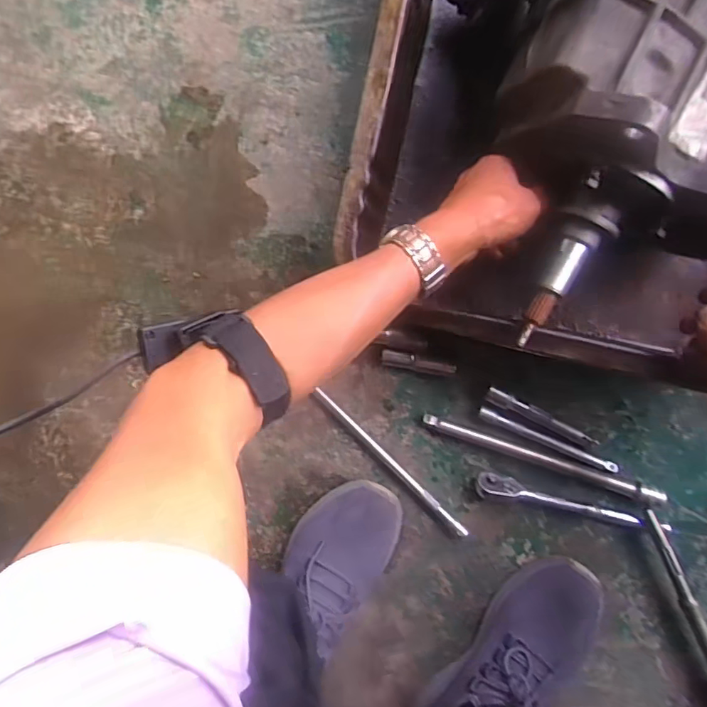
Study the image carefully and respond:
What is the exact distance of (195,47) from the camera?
22.62 inches

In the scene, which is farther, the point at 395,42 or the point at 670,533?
the point at 670,533

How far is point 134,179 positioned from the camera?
597mm

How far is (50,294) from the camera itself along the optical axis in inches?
24.94

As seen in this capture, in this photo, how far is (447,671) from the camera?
0.538m

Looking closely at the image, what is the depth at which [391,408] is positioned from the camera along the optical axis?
1.884 ft

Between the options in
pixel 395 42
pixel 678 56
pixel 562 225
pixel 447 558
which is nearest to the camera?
pixel 678 56

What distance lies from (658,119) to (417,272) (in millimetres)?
168

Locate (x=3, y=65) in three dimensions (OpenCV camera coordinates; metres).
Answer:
(-0.423, -0.348, 0.625)

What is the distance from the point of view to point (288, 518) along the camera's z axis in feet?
1.974

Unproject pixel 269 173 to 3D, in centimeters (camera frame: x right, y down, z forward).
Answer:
(-9.4, -20.2, 58.0)

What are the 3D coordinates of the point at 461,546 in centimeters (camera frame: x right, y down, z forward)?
(11.9, 21.4, 57.3)

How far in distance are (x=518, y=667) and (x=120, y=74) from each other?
0.759 meters

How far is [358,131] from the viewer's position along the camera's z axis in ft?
1.504

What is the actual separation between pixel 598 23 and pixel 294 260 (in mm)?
353

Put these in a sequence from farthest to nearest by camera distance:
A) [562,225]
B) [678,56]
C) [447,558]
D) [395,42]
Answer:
1. [447,558]
2. [395,42]
3. [562,225]
4. [678,56]

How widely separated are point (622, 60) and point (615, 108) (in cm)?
3.4

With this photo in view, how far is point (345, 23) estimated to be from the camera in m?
0.540

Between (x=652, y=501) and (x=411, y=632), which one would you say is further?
(x=411, y=632)

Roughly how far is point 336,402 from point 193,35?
43.8 cm

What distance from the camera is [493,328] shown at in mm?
456

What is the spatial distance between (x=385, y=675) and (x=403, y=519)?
17.8 centimetres

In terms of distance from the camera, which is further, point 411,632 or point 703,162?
point 411,632
